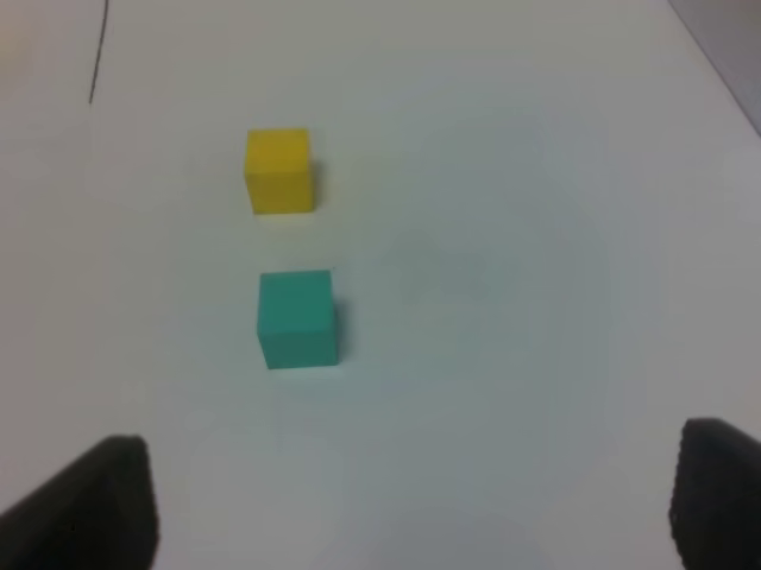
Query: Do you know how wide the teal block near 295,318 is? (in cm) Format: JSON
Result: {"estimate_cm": 4.1}
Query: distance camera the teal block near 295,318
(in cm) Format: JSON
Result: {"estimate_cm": 37.3}
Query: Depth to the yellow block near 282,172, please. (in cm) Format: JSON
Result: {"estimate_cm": 44.9}
